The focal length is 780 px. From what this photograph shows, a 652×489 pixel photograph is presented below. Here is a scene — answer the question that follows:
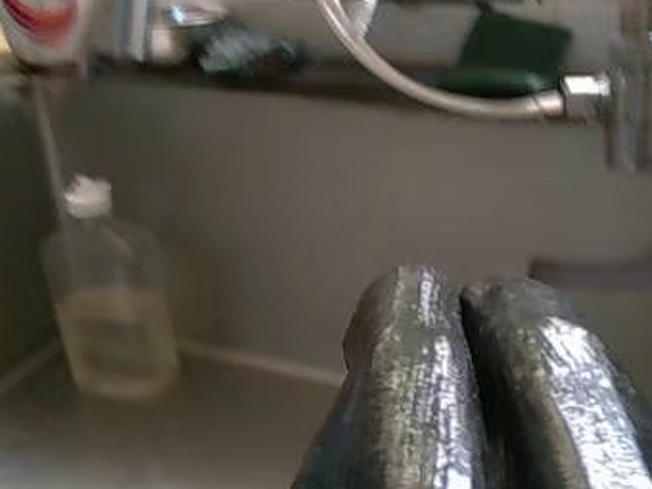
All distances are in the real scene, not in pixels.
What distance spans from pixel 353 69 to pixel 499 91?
98 mm

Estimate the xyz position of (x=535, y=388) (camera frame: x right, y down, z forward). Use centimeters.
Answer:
(1.8, 1.3, 6.6)

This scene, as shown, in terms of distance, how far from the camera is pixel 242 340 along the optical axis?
0.623 metres

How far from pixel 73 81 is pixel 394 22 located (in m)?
0.245

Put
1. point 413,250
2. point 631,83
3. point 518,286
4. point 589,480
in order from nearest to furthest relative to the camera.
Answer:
point 589,480 < point 518,286 < point 631,83 < point 413,250

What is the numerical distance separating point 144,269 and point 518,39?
300 millimetres

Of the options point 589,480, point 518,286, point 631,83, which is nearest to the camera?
point 589,480

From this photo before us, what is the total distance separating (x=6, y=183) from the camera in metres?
0.580

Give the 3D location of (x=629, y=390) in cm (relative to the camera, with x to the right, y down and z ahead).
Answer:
(2.7, 1.3, 6.6)

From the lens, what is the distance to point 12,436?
1.831 feet

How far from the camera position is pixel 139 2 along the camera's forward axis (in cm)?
33.7

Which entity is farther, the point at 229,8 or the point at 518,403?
the point at 229,8

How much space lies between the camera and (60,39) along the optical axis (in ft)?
1.859

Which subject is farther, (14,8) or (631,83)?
(14,8)

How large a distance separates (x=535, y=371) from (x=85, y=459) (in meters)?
0.525

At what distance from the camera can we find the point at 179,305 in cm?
63.5

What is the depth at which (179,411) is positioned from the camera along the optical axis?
0.577 m

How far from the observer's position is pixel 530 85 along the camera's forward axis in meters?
0.441

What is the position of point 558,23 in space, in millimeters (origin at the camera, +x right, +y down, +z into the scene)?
(144, -135, 469)

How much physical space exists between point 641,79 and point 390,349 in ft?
0.912

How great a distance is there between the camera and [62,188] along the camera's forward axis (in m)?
0.621
